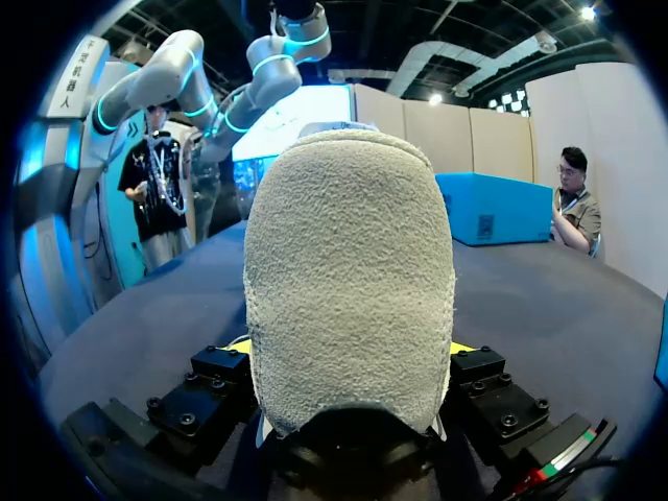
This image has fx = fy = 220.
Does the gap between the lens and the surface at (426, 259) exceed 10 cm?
nope

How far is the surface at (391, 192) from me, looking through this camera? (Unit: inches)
2.4 in

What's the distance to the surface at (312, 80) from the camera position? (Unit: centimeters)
380.1 cm

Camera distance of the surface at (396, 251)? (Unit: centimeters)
6.1 cm

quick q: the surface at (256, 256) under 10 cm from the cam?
yep

